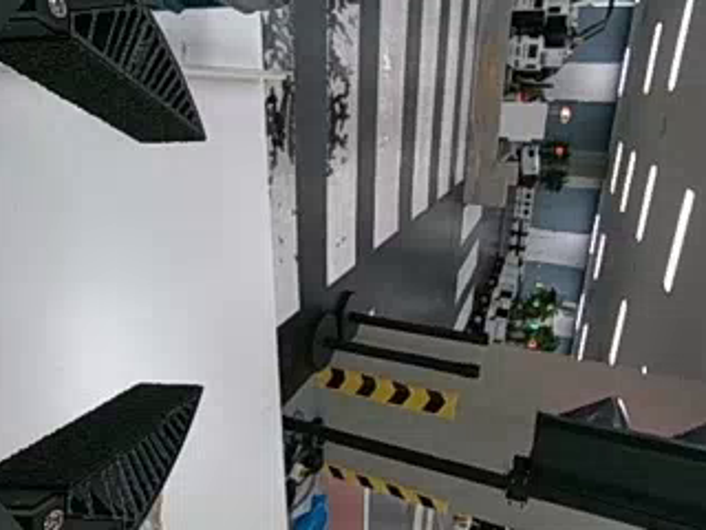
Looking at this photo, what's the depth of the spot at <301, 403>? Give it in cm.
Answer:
Approximately 263.7 cm
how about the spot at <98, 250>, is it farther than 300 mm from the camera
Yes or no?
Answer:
Yes
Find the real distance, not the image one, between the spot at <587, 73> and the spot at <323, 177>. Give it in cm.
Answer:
Approximately 1296.5 cm
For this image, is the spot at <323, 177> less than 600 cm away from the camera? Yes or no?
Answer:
Yes
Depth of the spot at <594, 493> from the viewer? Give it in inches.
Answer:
Approximately 60.5 in
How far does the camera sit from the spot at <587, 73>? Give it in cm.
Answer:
Approximately 1262.7 cm
